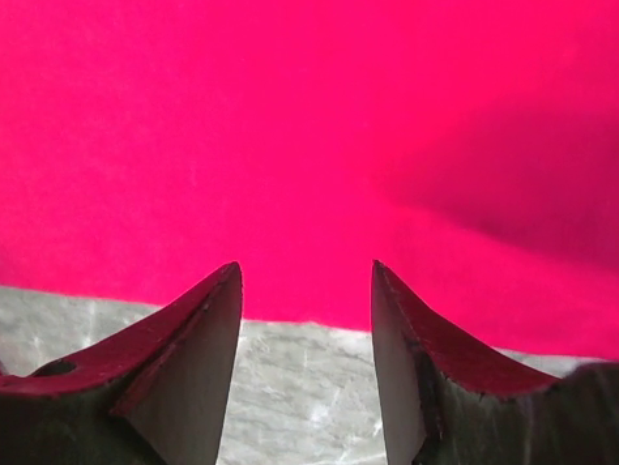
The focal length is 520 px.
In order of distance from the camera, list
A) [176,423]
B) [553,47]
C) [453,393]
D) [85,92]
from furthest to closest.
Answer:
[85,92] > [553,47] > [176,423] > [453,393]

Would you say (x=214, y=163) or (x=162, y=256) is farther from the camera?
(x=162, y=256)

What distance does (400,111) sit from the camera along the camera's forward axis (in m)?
0.158

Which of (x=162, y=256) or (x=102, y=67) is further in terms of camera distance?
(x=162, y=256)

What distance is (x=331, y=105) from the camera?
16.7 centimetres

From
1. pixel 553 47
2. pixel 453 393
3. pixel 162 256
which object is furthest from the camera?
pixel 162 256

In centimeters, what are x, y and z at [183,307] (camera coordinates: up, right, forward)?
(-1.6, -2.6, 10.9)

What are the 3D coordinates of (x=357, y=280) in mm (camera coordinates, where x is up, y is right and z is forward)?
(-18, 18, 197)

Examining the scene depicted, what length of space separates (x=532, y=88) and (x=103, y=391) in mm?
130

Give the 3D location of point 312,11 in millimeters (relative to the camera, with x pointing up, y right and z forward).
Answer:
(68, 1, 155)

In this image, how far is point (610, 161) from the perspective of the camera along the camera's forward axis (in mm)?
139

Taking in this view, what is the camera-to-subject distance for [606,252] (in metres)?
0.151

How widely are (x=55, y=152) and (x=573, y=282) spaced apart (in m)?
0.218

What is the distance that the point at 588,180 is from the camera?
0.144m

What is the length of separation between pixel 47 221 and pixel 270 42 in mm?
162

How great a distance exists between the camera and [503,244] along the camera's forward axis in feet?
0.540

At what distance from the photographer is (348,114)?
166 mm

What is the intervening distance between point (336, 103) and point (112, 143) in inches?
4.10

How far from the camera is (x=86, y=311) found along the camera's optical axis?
28.8cm

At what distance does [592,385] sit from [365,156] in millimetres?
142

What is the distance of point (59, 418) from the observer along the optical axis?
0.051 m

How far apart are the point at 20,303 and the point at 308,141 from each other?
234mm

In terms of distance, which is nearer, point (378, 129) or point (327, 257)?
point (378, 129)
